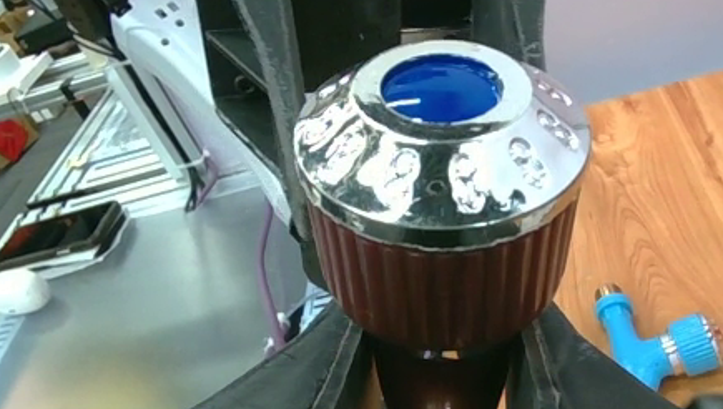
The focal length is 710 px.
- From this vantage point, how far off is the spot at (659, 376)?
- ~445 millimetres.
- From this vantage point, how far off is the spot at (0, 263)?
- ~884 millimetres.
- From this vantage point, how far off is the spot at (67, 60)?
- ~1333 millimetres.
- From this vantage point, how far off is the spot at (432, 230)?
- ~77 millimetres.
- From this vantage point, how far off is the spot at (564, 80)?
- ~784 millimetres.
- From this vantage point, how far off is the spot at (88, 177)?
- ~1005 millimetres.
